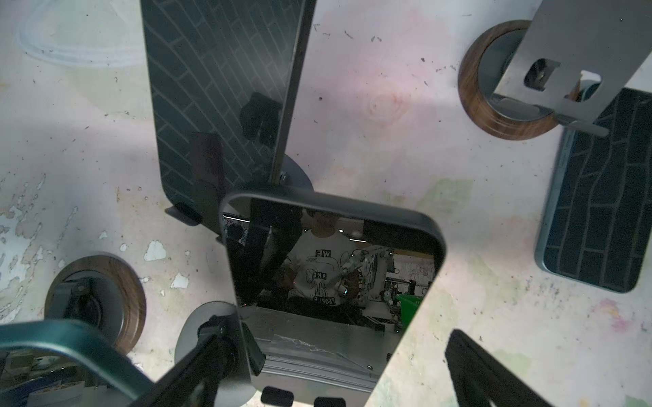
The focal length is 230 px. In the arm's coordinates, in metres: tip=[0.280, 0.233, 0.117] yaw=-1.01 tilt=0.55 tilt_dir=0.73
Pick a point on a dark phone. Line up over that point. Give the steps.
Dark phone: pixel (331, 268)
Where the gripper would land: (341, 284)
Offset right in the image: about 0.003 m
Offset up in the image: about 0.030 m
Image right, in the arm's axes = (cos(yaw), sin(yaw)) = (cos(-1.01), sin(-1.01)) = (0.532, -0.847)
Image up, in the arm's axes = (-sin(yaw), cos(yaw)) = (0.847, 0.532)
Move = offset right * image right + offset up * image up = 0.003 * (0.532, -0.847) + 0.030 * (0.847, 0.532) = (0.027, 0.013) m
New position = tip + move = (0.280, 0.233) + (0.027, 0.013) = (0.307, 0.246) m
Length of the move = sqrt(0.027^2 + 0.013^2) = 0.030 m
Lined up to begin with (within 0.02 m)? 0.030 >= 0.02, so no
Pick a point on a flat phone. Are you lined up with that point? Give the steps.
Flat phone: pixel (596, 197)
Where the gripper would land: (341, 284)
Offset right in the image: about 0.202 m
Offset up in the image: about 0.067 m
Image right, in the arm's axes = (cos(yaw), sin(yaw)) = (cos(-1.01), sin(-1.01)) = (0.532, -0.847)
Image up, in the arm's axes = (-sin(yaw), cos(yaw)) = (0.847, 0.532)
Move = offset right * image right + offset up * image up = 0.202 * (0.532, -0.847) + 0.067 * (0.847, 0.532) = (0.164, -0.135) m
New position = tip + move = (0.280, 0.233) + (0.164, -0.135) = (0.444, 0.098) m
Length of the move = sqrt(0.164^2 + (-0.135)^2) = 0.212 m
Lined up (within 0.02 m)? 0.212 >= 0.02, so no
